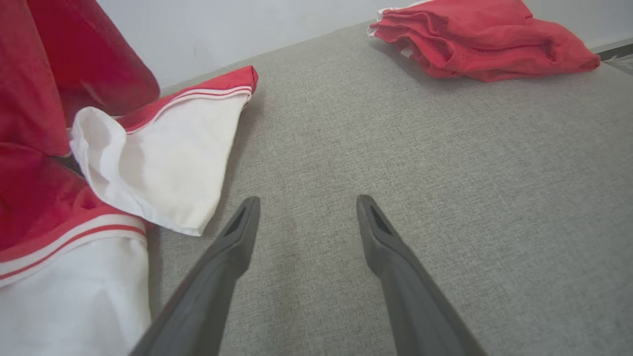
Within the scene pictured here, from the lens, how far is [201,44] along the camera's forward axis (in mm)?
488

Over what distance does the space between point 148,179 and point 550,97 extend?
0.31 meters

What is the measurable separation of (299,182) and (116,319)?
129 mm

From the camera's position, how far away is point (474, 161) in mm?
158

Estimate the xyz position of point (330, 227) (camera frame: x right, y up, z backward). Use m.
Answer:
(0.008, -0.020, -0.150)

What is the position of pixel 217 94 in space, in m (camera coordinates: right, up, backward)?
(-0.084, 0.083, -0.198)

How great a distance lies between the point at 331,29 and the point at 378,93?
394 mm

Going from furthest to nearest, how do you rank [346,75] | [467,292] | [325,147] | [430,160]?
[346,75]
[325,147]
[430,160]
[467,292]

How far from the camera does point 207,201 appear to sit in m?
0.16

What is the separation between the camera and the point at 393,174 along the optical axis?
0.535 ft

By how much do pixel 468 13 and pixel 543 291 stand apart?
0.727 ft

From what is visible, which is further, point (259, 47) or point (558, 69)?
point (259, 47)

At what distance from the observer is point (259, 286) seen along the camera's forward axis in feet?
0.46

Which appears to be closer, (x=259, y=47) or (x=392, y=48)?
(x=392, y=48)

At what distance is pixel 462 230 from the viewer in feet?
0.45

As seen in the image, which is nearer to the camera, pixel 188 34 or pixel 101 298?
pixel 101 298

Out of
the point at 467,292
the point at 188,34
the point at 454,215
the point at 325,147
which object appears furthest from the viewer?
the point at 188,34

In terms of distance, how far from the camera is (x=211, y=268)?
0.236 ft

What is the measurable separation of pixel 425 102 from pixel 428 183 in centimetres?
8.3

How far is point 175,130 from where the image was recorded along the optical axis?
0.18 meters

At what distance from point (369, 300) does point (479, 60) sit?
19.6 cm

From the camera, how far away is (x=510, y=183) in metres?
0.15

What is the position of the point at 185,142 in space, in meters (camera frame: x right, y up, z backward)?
(-0.101, 0.040, -0.181)
